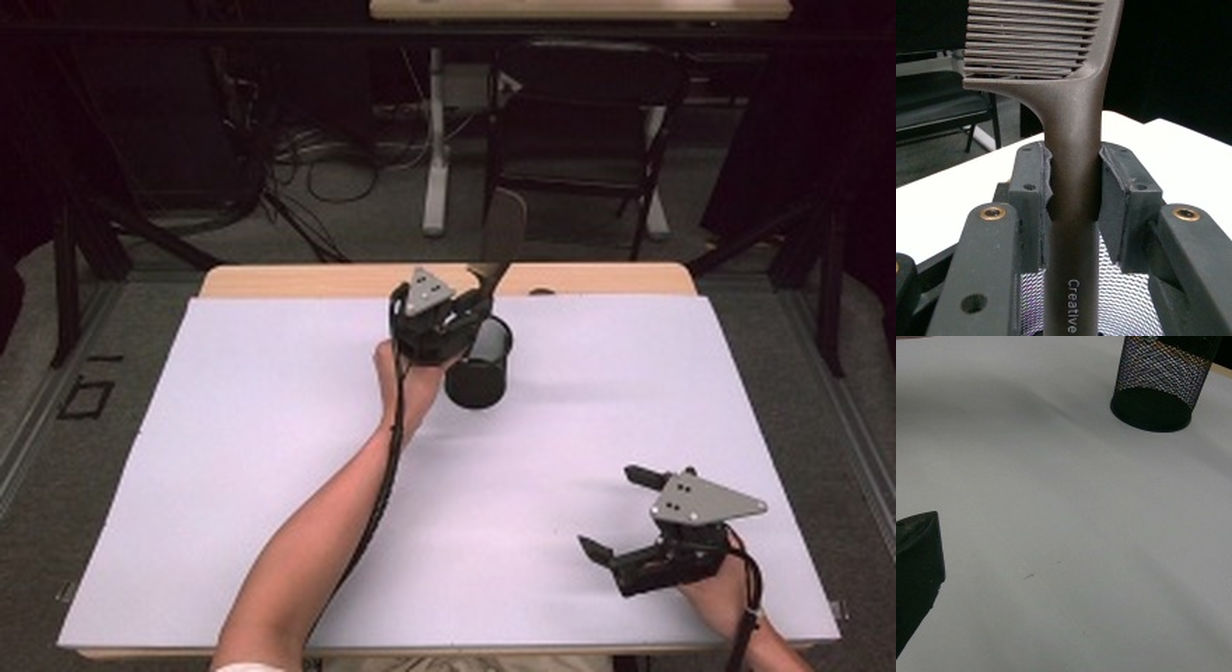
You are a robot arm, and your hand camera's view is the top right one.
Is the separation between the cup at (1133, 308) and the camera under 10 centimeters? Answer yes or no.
no
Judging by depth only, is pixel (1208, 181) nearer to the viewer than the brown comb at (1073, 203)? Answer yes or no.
no
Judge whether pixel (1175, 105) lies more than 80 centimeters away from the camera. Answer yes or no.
yes
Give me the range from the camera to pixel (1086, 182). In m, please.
0.100
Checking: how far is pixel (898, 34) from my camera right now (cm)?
76.2
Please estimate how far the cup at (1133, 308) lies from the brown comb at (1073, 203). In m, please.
0.121
